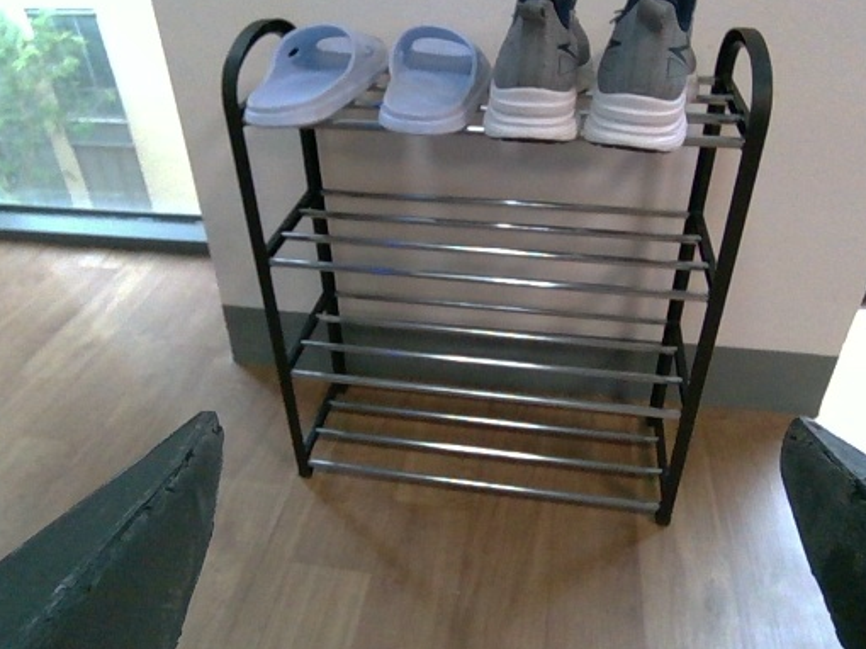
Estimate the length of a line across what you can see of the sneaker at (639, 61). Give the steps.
Actual size ≈ 7.8 cm
Edges: (604, 53), (695, 75)
Size in pixels = √((695 − 604)² + (75 − 53)²) = 94 px
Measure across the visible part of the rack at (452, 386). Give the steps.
Actual size ≈ 51.8 cm
Edges: (256, 267), (731, 277)
Size in pixels = √((731 − 256)² + (277 − 267)²) = 475 px
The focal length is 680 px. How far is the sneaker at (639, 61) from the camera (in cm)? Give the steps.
Distance = focal length × actual size / size in pixels = 680 × 7.8 / 94 = 56.4 cm
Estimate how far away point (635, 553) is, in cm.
81.1
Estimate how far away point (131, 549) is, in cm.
7.4
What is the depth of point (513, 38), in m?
0.57
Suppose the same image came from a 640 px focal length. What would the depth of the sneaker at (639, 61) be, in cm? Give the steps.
Distance = focal length × actual size / size in pixels = 640 × 7.8 / 94 = 53.1 cm
